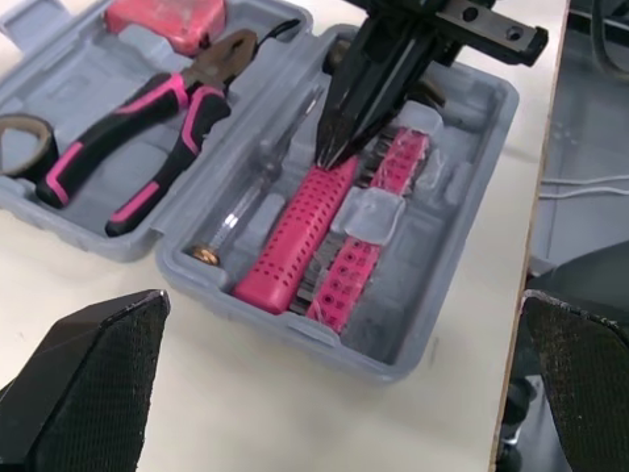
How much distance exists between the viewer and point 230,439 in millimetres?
196

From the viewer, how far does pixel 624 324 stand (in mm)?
77

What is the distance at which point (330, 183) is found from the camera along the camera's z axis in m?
0.251

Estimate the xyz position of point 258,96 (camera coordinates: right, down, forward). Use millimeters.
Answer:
(-30, -75, 284)

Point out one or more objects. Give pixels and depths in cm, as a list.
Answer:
- tape measure (166, 12): 31.0 cm
- tool case (462, 162): 27.7 cm

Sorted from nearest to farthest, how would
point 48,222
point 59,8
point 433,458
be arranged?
point 433,458 < point 48,222 < point 59,8

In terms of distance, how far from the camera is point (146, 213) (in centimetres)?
23.8

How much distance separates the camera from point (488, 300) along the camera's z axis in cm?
24.4

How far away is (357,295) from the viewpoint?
22.3 centimetres

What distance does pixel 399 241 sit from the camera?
0.248 m

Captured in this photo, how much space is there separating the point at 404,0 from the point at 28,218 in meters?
0.187

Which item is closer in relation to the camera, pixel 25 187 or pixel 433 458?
pixel 433 458

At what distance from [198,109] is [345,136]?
8.4 cm

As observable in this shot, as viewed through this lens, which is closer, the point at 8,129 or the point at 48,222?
the point at 48,222

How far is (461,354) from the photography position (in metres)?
0.227

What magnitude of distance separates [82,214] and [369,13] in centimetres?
15.6

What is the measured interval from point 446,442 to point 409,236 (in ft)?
0.311

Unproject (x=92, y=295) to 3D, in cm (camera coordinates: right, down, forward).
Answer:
(-9.7, 2.6, 22.3)
